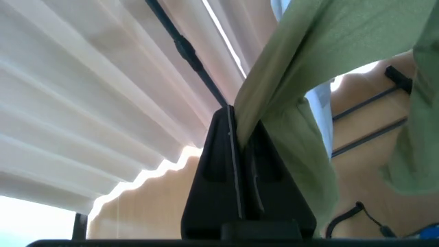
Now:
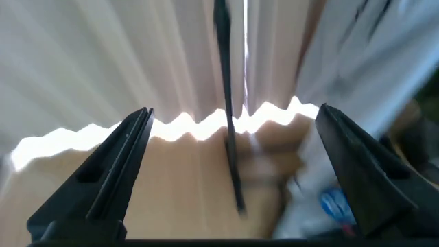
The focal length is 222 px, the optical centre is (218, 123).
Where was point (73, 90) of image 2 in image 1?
[116, 146]
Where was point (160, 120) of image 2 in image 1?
[192, 145]
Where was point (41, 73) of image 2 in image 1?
[89, 140]
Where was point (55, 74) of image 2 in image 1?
[99, 138]
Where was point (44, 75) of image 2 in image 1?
[92, 141]
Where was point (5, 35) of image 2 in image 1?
[59, 122]
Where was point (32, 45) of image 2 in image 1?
[77, 122]
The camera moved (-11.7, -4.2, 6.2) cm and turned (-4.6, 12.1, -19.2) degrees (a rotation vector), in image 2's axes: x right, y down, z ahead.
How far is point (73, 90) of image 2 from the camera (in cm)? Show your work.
In image 1: (116, 146)
Lens distortion: small
Without the rotation = (116, 146) rotated by (4.6, -12.1, 19.2) degrees = (54, 82)
Shift in x = 54 - 73 = -19 px
Pixels from centre = 54 - 218 = -164 px
Depth = (focal length · move right - pixels from centre · move ahead) / shift = (222 · (-11.7) - (-164) · 6.2) / (-19) = (-2597.4 - (-1016.8)) / (-19) = -1580.6 / (-19) = 83.2 cm
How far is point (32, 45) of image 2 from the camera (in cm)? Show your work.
In image 1: (77, 122)
Lens distortion: small
Without the rotation = (77, 122) rotated by (4.6, -12.1, 19.2) degrees = (12, 38)
Shift in x = 12 - 32 = -20 px
Pixels from centre = 12 - 218 = -206 px
Depth = (focal length · move right - pixels from centre · move ahead) / shift = (222 · (-11.7) - (-206) · 6.2) / (-20) = (-2597.4 - (-1277.2)) / (-20) = -1320.2 / (-20) = 66.0 cm
